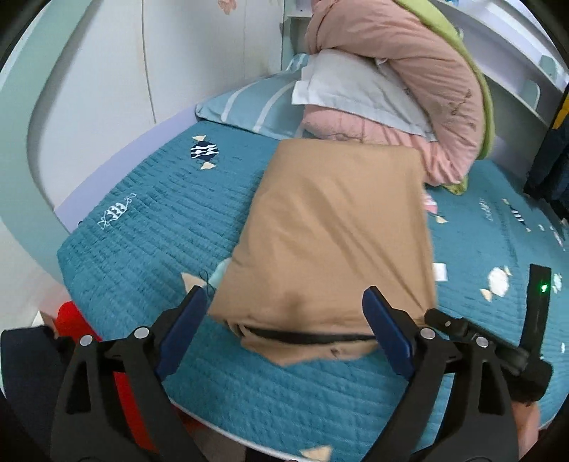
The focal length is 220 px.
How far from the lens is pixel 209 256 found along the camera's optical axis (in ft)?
0.951

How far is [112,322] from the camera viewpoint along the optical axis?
8.08 inches

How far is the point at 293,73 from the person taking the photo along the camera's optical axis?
0.709 m

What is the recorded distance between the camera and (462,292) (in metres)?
0.269

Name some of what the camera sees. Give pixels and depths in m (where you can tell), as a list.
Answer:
- pink duvet [409, 71]: 0.319 m
- striped blue pillow [256, 103]: 0.505 m
- tan padded jacket [330, 226]: 0.201 m
- white wall [89, 89]
- teal quilted bed [149, 226]: 0.308 m
- white pillow [356, 96]: 0.388 m

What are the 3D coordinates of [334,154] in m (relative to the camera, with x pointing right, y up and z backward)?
(0.058, 0.088, -0.241)

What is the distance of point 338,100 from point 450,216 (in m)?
0.360

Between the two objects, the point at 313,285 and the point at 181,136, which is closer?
the point at 313,285

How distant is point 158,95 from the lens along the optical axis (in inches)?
14.99

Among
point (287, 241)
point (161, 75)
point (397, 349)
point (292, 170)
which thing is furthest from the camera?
point (161, 75)

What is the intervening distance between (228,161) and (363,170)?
0.301 metres

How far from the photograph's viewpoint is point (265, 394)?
183 millimetres

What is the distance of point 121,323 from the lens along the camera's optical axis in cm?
20.7

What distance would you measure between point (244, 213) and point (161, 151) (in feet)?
0.953

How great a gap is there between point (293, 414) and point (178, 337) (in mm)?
188

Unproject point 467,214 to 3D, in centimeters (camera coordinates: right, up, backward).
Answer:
(45.5, 3.8, -40.0)

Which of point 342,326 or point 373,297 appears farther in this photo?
point 342,326

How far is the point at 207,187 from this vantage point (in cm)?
37.7
